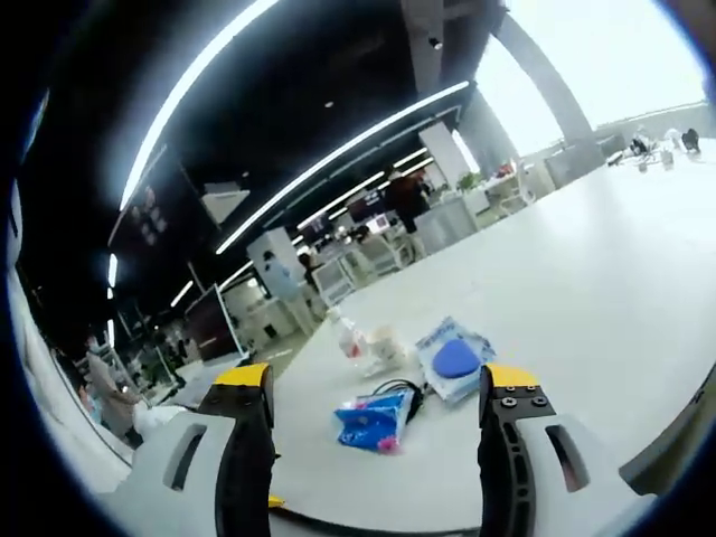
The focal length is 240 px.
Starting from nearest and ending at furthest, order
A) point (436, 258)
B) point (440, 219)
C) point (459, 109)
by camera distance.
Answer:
point (436, 258), point (440, 219), point (459, 109)

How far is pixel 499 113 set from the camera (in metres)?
3.365

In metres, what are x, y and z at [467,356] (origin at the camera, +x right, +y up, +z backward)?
(0.170, -0.172, -0.375)

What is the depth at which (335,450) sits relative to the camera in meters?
0.306

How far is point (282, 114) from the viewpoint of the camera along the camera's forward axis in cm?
244.3

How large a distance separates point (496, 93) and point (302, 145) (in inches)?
140.37

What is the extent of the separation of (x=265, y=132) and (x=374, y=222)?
2226 mm

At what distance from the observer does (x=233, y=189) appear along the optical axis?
3051 millimetres

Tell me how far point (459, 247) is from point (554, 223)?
1.614 ft

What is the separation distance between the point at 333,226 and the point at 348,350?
3725 millimetres

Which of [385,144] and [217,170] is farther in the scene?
[385,144]

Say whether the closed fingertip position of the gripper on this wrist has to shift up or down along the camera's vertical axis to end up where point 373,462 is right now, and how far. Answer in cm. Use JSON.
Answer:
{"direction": "down", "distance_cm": 24.2}

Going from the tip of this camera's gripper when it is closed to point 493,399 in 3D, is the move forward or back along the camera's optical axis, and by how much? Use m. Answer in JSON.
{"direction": "back", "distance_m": 0.056}

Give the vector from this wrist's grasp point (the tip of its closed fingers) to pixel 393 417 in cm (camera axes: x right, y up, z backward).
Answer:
(1.9, -17.4, -16.1)

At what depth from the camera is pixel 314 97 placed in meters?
2.451

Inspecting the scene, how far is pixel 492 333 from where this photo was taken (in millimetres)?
402

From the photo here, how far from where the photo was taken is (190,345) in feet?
11.529

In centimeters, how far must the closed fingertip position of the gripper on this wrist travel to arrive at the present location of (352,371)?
48.3

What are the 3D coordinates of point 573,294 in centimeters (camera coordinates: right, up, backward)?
(38.6, -6.6, -32.8)

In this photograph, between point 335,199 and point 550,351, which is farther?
point 335,199

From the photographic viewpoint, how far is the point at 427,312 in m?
0.653

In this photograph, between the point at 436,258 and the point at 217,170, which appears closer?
the point at 436,258

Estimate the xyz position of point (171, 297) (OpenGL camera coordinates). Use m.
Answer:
(-4.658, -0.852, -3.971)

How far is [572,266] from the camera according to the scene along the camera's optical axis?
0.399 metres

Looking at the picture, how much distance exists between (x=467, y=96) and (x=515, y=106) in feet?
6.335

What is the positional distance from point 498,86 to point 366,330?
435.6 centimetres

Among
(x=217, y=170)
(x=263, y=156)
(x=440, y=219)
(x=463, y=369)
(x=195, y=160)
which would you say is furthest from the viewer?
(x=263, y=156)
